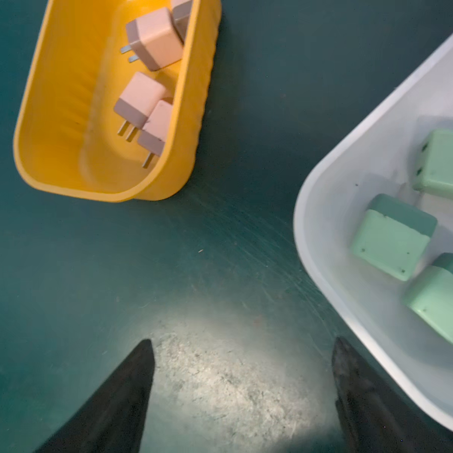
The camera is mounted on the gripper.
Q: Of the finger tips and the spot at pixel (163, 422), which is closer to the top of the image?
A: The finger tips
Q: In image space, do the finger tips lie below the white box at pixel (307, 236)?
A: Yes
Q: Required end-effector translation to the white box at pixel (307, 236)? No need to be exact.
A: Right: 2 inches; up: 0 inches; forward: 3 inches
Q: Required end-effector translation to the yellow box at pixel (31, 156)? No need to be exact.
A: Left: 8 inches; up: 1 inch; forward: 7 inches
